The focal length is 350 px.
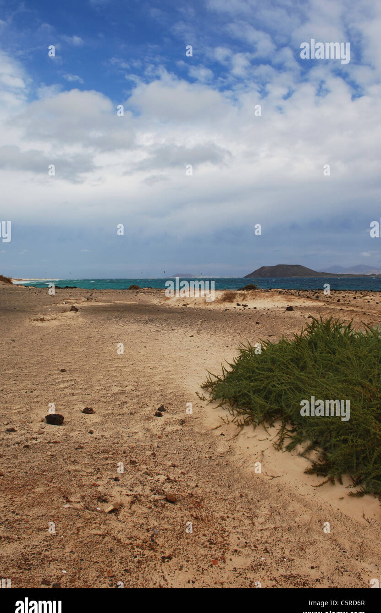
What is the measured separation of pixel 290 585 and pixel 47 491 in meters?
2.21

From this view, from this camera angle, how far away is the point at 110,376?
700cm

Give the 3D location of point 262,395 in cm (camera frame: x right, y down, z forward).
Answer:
(99, 123, 481)

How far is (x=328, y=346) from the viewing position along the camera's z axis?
210 inches

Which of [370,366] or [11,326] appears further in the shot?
[11,326]

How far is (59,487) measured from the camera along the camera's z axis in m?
3.35

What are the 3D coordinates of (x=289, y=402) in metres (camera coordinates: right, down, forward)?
(1.25, 1.23, 4.46)

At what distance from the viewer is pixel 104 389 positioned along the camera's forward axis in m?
6.30

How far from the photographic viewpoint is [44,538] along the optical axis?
2.69 meters

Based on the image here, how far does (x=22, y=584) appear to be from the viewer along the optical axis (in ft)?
7.53

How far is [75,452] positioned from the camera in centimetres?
408

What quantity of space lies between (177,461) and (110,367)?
3897mm

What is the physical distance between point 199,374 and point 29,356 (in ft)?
13.9

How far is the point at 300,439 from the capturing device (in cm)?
407

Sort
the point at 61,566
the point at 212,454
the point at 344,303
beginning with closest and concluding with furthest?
1. the point at 61,566
2. the point at 212,454
3. the point at 344,303

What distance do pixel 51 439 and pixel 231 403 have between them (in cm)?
257

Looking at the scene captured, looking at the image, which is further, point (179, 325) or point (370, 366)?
point (179, 325)

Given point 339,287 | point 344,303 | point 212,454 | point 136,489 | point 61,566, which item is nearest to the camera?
point 61,566

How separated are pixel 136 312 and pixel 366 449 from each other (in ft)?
42.2

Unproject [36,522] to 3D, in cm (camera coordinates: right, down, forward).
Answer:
(-126, 177, 286)

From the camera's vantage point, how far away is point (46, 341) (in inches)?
400

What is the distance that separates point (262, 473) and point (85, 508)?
1.93 m

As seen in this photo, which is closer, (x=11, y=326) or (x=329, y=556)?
(x=329, y=556)
